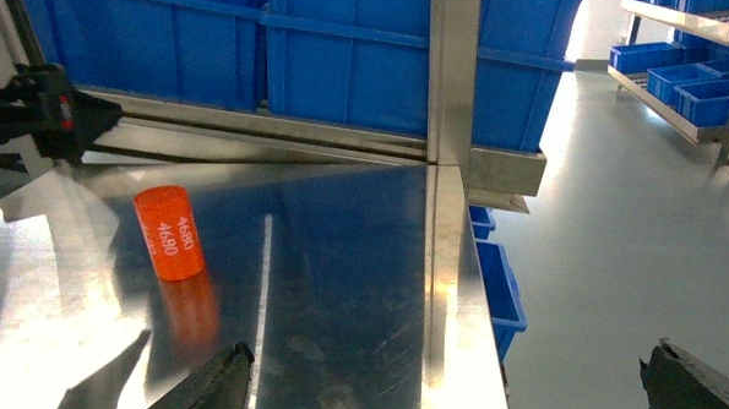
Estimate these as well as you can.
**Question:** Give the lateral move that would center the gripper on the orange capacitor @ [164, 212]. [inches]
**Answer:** left: 9.0 in

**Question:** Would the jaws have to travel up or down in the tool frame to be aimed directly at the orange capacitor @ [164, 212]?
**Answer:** down

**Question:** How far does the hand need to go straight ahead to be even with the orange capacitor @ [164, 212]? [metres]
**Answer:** 0.323 m

